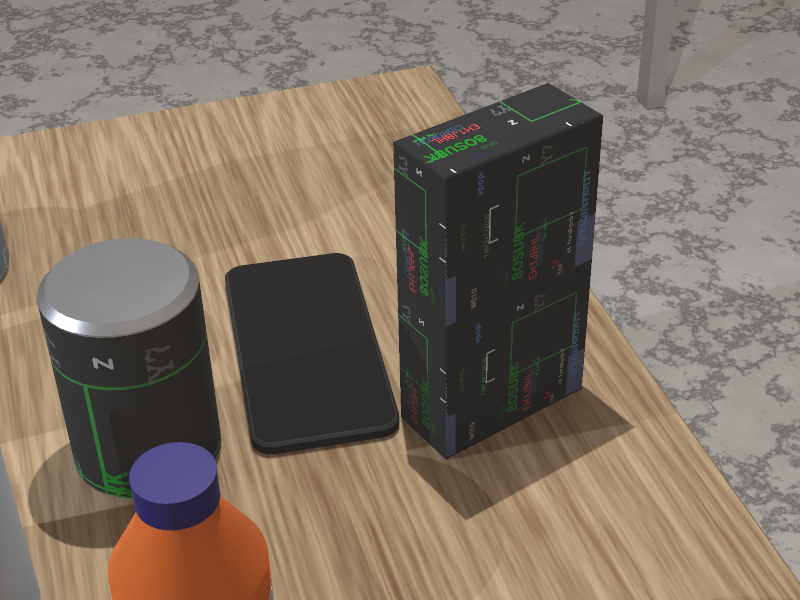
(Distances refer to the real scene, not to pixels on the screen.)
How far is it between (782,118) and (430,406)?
1.802 meters

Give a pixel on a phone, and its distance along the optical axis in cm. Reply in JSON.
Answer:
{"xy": [308, 355], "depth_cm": 73.5}

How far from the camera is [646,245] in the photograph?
6.652 feet

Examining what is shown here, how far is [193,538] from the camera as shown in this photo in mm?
468

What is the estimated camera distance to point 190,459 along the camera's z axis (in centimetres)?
47.2

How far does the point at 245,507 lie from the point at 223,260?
0.209 m

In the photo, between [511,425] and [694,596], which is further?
[511,425]

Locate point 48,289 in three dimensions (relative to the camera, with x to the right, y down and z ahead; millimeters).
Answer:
(-160, -5, 617)

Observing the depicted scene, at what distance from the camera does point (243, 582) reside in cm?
47.9

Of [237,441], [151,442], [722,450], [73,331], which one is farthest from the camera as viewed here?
[722,450]

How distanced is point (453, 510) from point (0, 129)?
6.172 feet

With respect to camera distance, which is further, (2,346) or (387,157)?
(387,157)

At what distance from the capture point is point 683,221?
2076 mm

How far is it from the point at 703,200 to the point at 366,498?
5.124 ft

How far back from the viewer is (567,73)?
246.2 centimetres

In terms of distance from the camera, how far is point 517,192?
61.0cm

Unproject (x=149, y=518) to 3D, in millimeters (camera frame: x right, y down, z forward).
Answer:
(-86, 75, 462)

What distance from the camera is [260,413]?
2.292 feet
